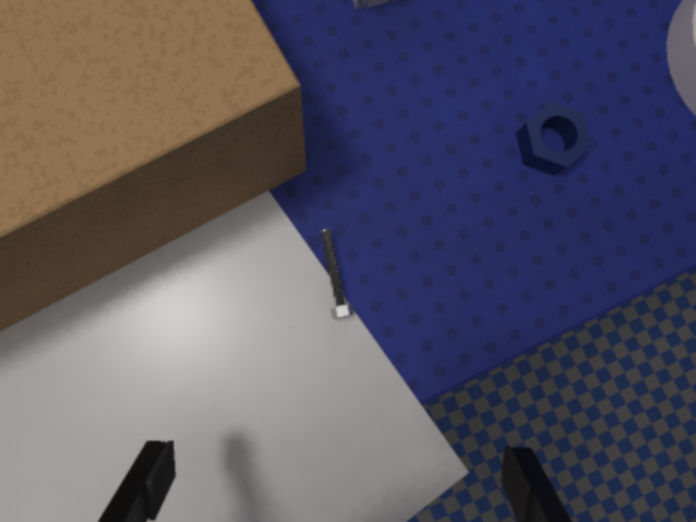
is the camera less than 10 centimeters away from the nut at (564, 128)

no

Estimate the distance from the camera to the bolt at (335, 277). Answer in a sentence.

I'd estimate 23.4 centimeters.

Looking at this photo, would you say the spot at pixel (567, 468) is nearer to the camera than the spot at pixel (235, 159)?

no

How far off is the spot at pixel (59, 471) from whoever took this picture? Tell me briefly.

Approximately 22.3 centimeters.

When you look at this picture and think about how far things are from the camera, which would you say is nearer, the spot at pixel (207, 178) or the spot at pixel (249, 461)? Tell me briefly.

The spot at pixel (207, 178), I think.

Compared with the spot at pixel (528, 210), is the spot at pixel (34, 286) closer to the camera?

yes

